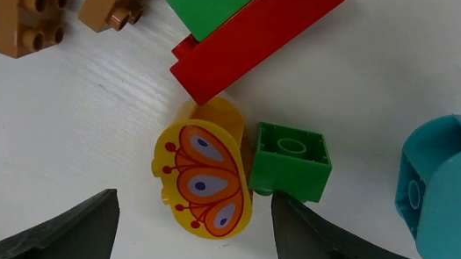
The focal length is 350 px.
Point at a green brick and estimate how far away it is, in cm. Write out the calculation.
Position in the image: (291, 165)
Edge pixels: (255, 157), (330, 171)
Apparent size = sqrt((330 - 255)**2 + (171 - 157)**2) = 76 px
Physical size ~ 3.1 cm
Distance from the camera = focal length * physical size / apparent size = 350 * 3.1 / 76 = 14.3 cm
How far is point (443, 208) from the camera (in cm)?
13.9
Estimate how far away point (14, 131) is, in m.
0.197
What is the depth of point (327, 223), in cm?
10.4
